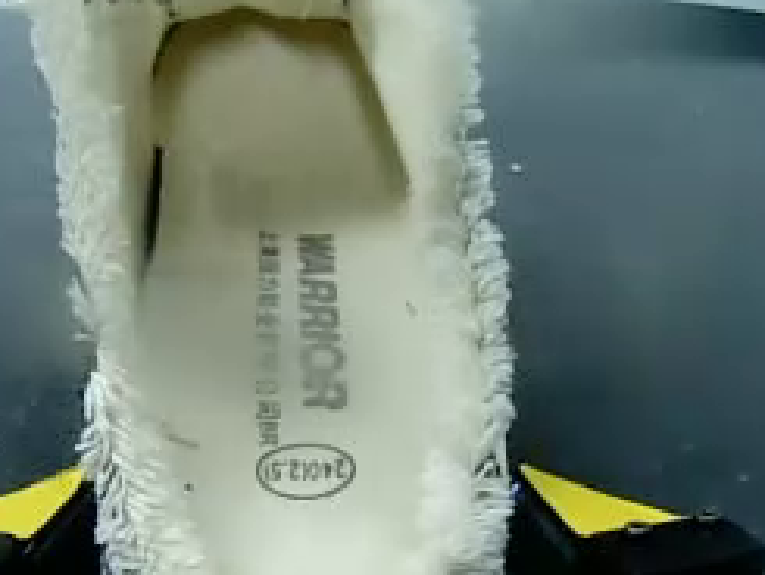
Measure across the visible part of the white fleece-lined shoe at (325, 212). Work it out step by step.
Actual size: about 6.8 cm
Endpoints: (71, 251), (488, 188)
Size in the image = sqrt((488 - 71)^2 + (251 - 188)^2) = 422 px
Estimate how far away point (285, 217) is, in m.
0.151
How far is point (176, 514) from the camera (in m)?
0.088
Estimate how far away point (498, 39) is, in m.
0.307
